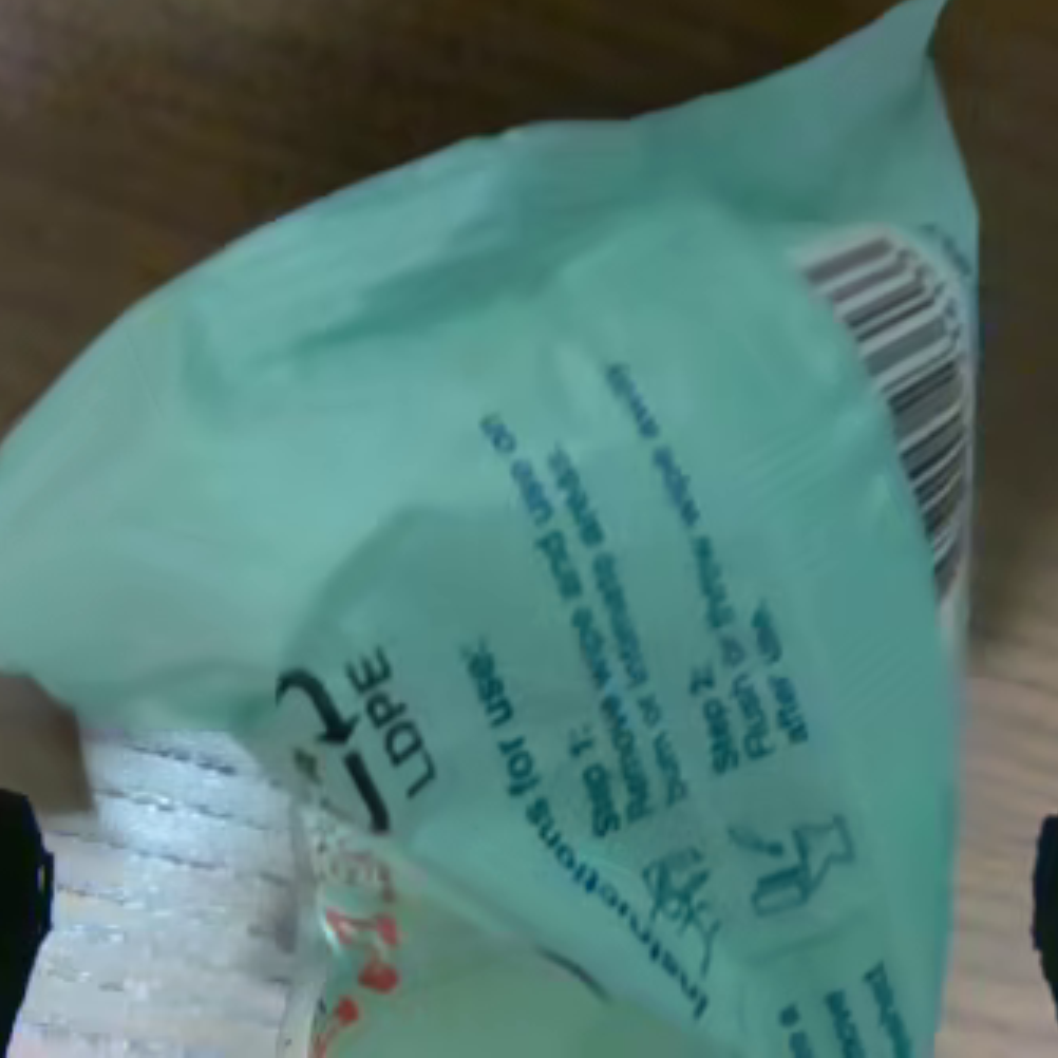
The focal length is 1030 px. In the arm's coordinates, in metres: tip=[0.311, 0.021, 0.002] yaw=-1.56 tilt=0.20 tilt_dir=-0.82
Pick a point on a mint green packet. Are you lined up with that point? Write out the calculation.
Mint green packet: at (476, 508)
Spot straight below the gripper: (527, 853)
Gap right in the image ≈ -0.007 m
Gap up in the image ≈ 0.043 m
Image right, in the arm's axes = (cos(yaw), sin(yaw)) = (cos(-1.56), sin(-1.56)) = (0.011, -1.000)
Image up, in the arm's axes = (-sin(yaw), cos(yaw)) = (1.000, 0.011)
Move = gap right × image right + gap up × image up = -0.007 × (0.011, -1.000) + 0.043 × (1.000, 0.011) = (0.043, 0.007) m
New position = tip + move = (0.311, 0.021) + (0.043, 0.007) = (0.354, 0.028) m
Distance to move = √(0.043² + 0.007²) = 0.044 m
Lined up (within 0.02 m)? 0.044 ≥ 0.02, so no
